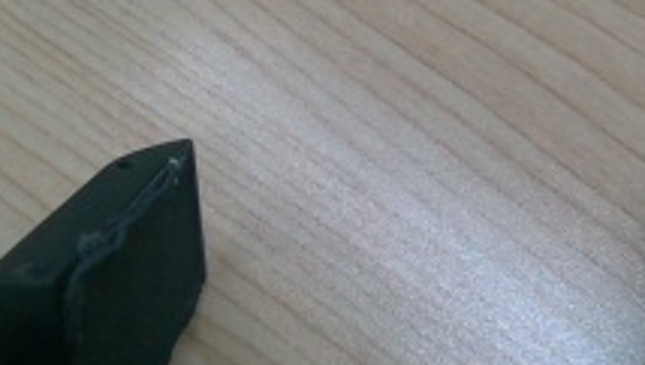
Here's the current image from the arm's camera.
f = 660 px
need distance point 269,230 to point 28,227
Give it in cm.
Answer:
4.0 cm
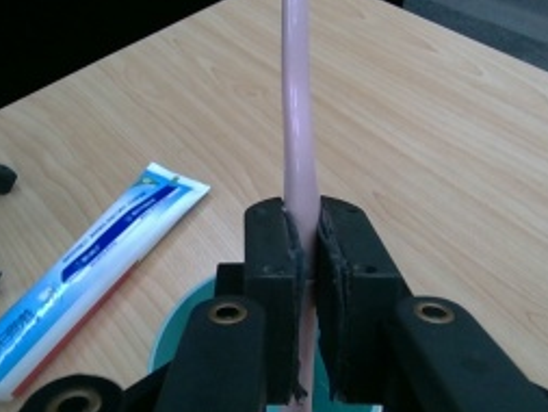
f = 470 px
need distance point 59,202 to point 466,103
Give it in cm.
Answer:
34.4 cm
